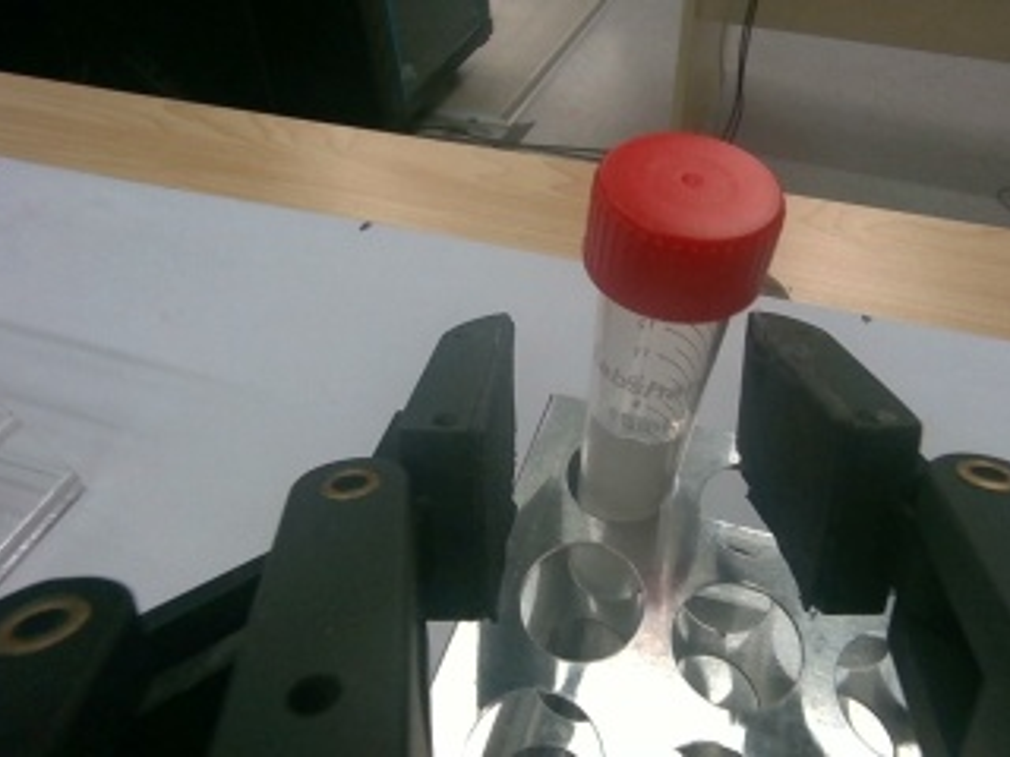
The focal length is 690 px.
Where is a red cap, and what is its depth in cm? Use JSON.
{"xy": [686, 193], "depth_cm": 7.2}
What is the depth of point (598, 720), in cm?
9.2
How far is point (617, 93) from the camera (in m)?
1.817
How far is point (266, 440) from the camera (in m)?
0.215
